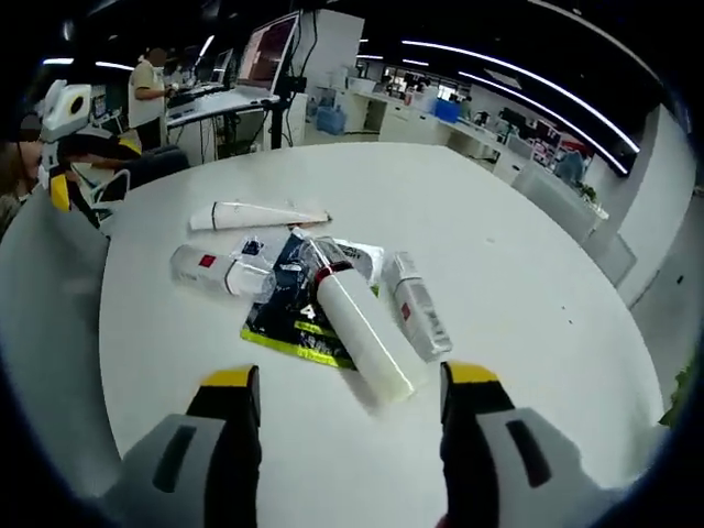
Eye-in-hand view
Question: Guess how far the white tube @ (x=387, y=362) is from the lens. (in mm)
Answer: approx. 155 mm

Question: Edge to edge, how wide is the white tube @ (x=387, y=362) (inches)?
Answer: approx. 1.7 in

